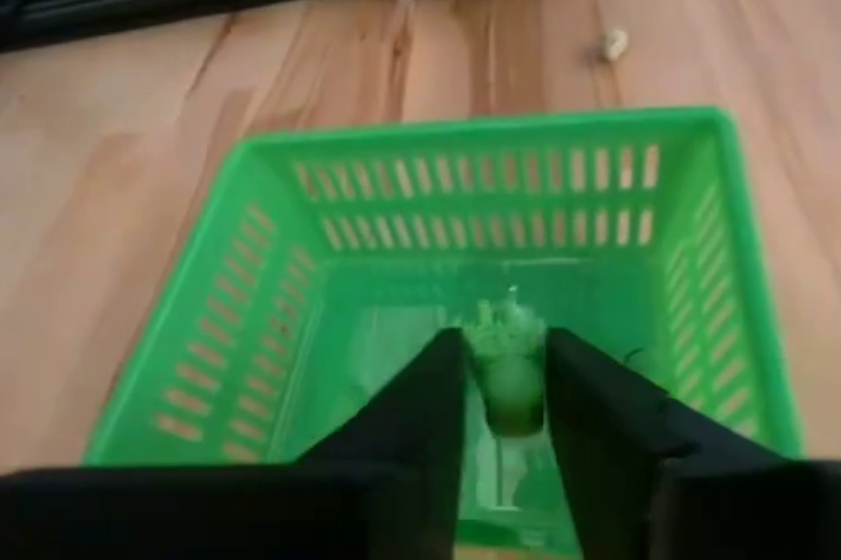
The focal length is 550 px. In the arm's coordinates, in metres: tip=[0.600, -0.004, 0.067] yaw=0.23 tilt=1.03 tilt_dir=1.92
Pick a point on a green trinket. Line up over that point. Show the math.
Green trinket: at (507, 364)
Where the gripper would land: (512, 349)
Gap right in the picture ≈ 0.000 m
Gap up in the picture ≈ -0.006 m
Picture right, in the arm's axes = (cos(yaw), sin(yaw)) = (cos(0.23), sin(0.23)) = (0.974, 0.228)
Picture up, in the arm's axes = (-sin(yaw), cos(yaw)) = (-0.228, 0.974)
Move = gap right · picture right + gap up · picture up = 0.000 · (0.974, 0.228) + (-0.006) · (-0.228, 0.974) = (0.001, -0.006) m
Target = tip + move = (0.600, -0.004) + (0.001, -0.006) = (0.601, -0.010) m
Length of the move = √(0.001² + (-0.006)²) = 0.006 m
Lined up before the move (within 0.02 m)? 0.006 < 0.02, so yes
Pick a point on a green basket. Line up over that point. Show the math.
Green basket: at (719, 291)
Where the gripper would land: (512, 349)
Gap right in the picture ≈ 0.050 m
Gap up in the picture ≈ 0.024 m
Picture right, in the arm's axes = (cos(yaw), sin(yaw)) = (cos(0.23), sin(0.23)) = (0.974, 0.228)
Picture up, in the arm's axes = (-sin(yaw), cos(yaw)) = (-0.228, 0.974)
Move = gap right · picture right + gap up · picture up = 0.050 · (0.974, 0.228) + 0.024 · (-0.228, 0.974) = (0.043, 0.035) m
Target = tip + move = (0.600, -0.004) + (0.043, 0.035) = (0.643, 0.031) m
Length of the move = √(0.043² + 0.035²) = 0.055 m
Lined up before the move (within 0.02 m)? 0.055 ≥ 0.02, so no
